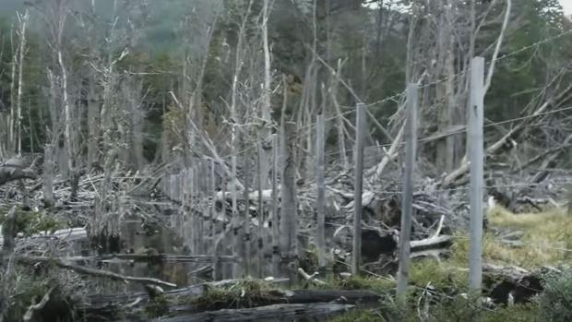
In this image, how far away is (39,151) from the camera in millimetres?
35625

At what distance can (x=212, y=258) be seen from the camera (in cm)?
1119

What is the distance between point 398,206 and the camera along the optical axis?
11336 millimetres

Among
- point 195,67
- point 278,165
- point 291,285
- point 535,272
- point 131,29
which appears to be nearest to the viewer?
point 535,272

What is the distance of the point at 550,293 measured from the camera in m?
4.45

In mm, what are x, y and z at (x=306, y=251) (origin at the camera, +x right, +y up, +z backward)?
(294, -1281, -10500)

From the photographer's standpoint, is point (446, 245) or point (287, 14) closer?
point (446, 245)

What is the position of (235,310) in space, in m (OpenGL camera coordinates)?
(-0.44, -1.31, -6.50)

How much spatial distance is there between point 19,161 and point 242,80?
20472 mm

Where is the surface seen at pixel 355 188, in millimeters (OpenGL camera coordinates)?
(712, -283, -7574)

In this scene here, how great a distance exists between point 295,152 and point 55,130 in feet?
41.0

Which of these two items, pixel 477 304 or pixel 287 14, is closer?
pixel 477 304

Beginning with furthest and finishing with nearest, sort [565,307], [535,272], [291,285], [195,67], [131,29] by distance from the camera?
[195,67] > [131,29] > [291,285] > [535,272] > [565,307]

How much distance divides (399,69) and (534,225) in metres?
21.5

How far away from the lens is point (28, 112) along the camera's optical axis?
33.6m

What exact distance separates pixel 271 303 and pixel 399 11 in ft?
79.7

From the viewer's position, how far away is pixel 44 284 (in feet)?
19.9

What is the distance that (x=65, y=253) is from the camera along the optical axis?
9.73 meters

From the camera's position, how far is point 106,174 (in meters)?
12.8

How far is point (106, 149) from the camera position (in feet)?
43.9

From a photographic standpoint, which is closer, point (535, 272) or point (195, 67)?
point (535, 272)

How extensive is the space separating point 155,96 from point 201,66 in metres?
7.94

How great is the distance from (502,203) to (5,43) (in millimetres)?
26712
